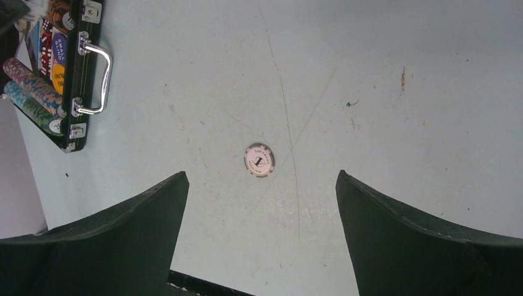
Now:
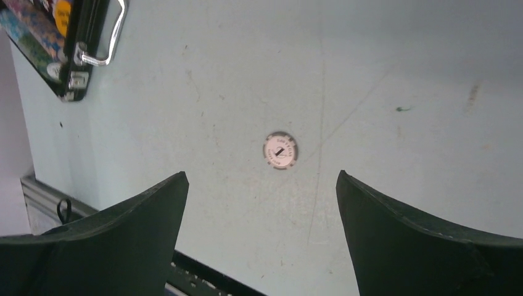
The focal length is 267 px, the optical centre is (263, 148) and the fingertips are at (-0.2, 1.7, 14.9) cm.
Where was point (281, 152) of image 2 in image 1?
[260, 161]
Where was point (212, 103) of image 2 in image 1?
[195, 130]
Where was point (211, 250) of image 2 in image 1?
[216, 267]
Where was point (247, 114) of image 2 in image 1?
[225, 133]
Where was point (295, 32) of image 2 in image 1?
[252, 56]
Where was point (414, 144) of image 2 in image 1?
[367, 132]
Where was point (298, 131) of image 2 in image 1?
[271, 139]
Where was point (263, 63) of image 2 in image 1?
[231, 87]
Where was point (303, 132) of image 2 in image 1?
[275, 140]
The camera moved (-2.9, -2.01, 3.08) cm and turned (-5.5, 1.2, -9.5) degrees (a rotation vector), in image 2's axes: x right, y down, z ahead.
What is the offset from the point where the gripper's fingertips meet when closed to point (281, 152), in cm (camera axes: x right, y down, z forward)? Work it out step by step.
In image 1: (260, 161)
Lens distortion: small
With the camera's turn undone = (260, 161) rotated by (5.5, -1.2, 9.5) degrees = (254, 134)
Shift in x = 254 − 281 = -27 px
Pixels from centre = 254 − 263 = -9 px
Depth = (focal length × move right − pixels from centre × move ahead) ÷ shift = (267 × (-2.9) − (-9) × 3.08) ÷ (-27) = (-774.3 − (-27.72)) ÷ (-27) = -746.58 ÷ (-27) = 27.7 cm
Right of the camera = (x − centre x) × depth ÷ focal length = (281 − 263) × 27.7 ÷ 267 = 1.9 cm
Down from the camera = (y − centre y) × depth ÷ focal length = (152 − 148) × 27.7 ÷ 267 = 0.4 cm
Offset = (right, down, depth) − fingertips = (1.9, 0.4, 27.7) − (-0.2, 1.7, 14.9) = (2.1, -1.3, 12.8) cm
Would the fingertips close on that exact spot? no
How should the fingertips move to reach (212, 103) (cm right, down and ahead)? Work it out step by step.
In image 1: (195, 130)
Lens distortion: small
With the camera's turn undone = (195, 130) rotated by (5.5, -1.2, 9.5) degrees = (194, 92)
Shift in x = 194 − 212 = -18 px
Pixels from centre = 194 − 263 = -69 px
Depth = (focal length × move right − pixels from centre × move ahead) ÷ shift = (267 × (-2.9) − (-69) × 3.08) ÷ (-18) = (-774.3 − (-212.52)) ÷ (-18) = -561.78 ÷ (-18) = 31.2 cm
Right of the camera = (x − centre x) × depth ÷ focal length = (212 − 263) × 31.2 ÷ 267 = -6.0 cm
Down from the camera = (y − centre y) × depth ÷ focal length = (103 − 148) × 31.2 ÷ 267 = -5.3 cm
Offset = (right, down, depth) − fingertips = (-6.0, -5.3, 31.2) − (-0.2, 1.7, 14.9) = (-5.8, -7.0, 16.3) cm
Would the fingertips close on that exact spot? no
